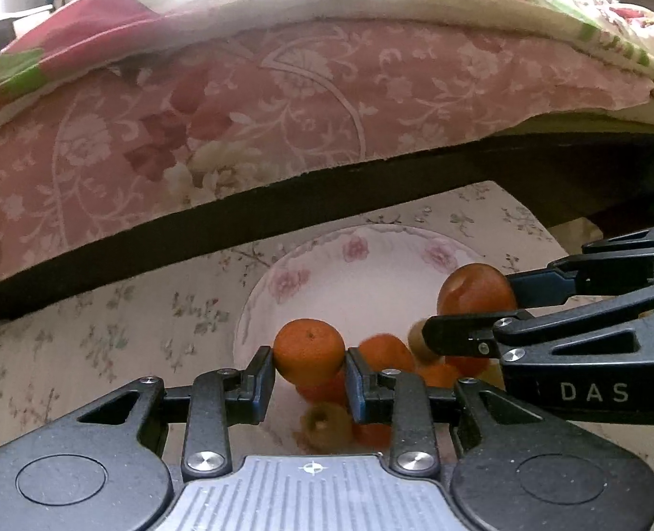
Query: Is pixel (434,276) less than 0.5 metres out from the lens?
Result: yes
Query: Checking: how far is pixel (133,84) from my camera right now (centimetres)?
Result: Around 19.8 centimetres.
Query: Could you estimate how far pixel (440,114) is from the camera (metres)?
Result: Close to 0.273 metres.
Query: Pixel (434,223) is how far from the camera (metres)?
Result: 0.311 metres or so.
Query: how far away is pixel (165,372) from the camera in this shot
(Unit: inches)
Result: About 8.7 inches.
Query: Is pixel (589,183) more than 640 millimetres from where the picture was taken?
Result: no
